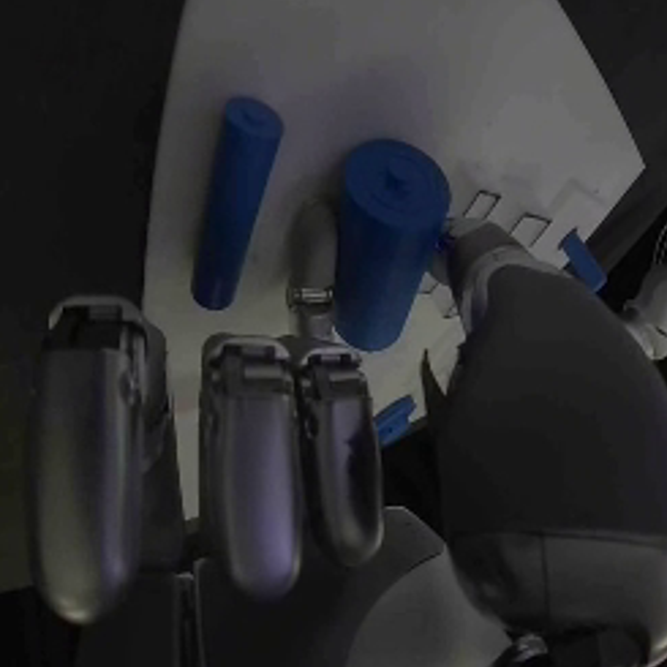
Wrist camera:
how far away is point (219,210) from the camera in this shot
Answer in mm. 86
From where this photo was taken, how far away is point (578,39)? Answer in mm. 113
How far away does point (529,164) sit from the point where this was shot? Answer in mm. 163
